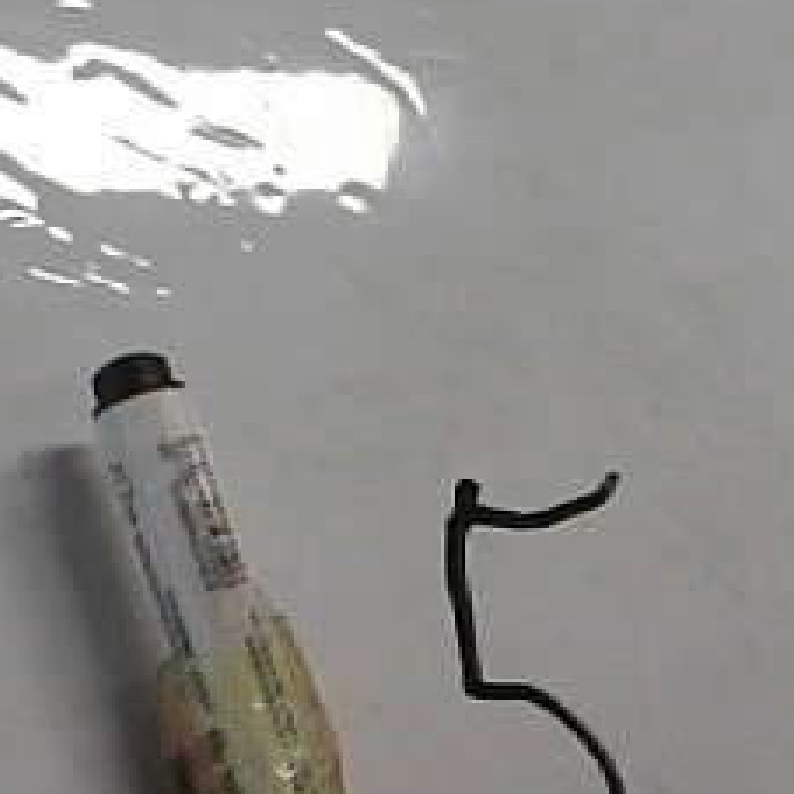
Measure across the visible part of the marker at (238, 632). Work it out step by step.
Actual size ~ 2.3 cm
Edges: (152, 665), (287, 615)
Apparent size = sqrt((287 - 152)**2 + (665 - 615)**2) = 144 px
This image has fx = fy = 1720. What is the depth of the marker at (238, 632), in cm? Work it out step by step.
Distance from the camera = focal length * actual size / apparent size = 1720 * 2.3 / 144 = 27.5 cm
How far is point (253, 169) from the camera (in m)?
0.32
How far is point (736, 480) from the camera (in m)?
0.36
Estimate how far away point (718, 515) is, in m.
0.36
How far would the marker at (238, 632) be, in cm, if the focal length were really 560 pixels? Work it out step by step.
Distance from the camera = focal length * actual size / apparent size = 560 * 2.3 / 144 = 8.9 cm
